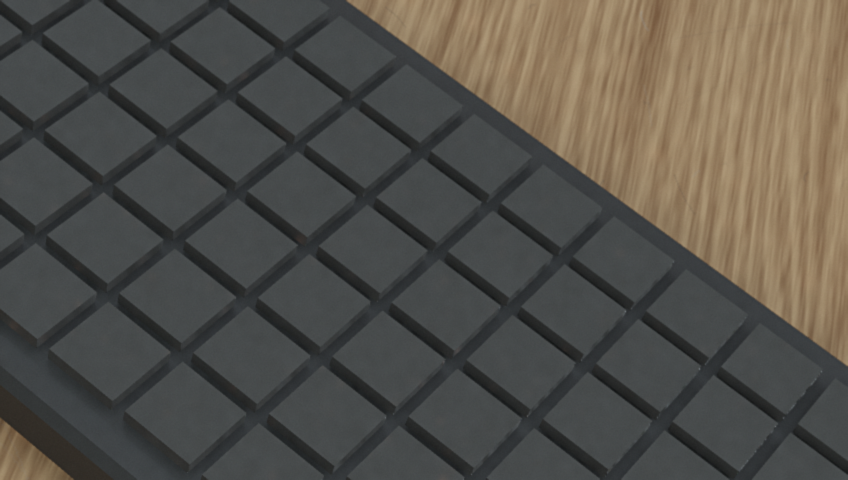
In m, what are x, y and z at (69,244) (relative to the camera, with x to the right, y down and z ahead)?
(-0.069, 0.001, 0.393)

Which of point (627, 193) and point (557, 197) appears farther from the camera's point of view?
point (627, 193)

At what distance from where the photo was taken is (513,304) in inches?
16.25

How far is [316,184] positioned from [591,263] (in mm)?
59

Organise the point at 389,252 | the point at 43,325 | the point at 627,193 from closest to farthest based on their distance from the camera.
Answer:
the point at 43,325
the point at 389,252
the point at 627,193

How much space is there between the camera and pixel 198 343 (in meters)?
0.389

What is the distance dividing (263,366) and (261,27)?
90mm

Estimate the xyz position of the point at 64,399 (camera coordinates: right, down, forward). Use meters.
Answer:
(-0.066, 0.029, 0.374)

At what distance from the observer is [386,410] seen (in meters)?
0.389

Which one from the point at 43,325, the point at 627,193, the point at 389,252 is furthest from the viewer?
the point at 627,193

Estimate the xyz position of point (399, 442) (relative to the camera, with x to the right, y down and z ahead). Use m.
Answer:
(-0.005, 0.038, 0.382)

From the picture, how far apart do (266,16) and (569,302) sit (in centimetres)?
9.4

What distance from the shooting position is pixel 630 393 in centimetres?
40.3

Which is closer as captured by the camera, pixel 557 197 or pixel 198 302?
pixel 198 302

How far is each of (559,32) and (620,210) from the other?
6.8cm

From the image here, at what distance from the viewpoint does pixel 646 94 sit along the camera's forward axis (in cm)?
48.0

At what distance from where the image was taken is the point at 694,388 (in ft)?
1.345

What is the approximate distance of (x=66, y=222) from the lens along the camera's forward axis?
1.298 feet

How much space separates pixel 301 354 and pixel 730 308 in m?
0.093

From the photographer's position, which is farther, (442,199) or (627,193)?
(627,193)

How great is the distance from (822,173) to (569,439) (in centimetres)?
12.1

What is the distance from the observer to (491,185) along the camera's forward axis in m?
0.428

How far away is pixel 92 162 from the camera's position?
1.334ft
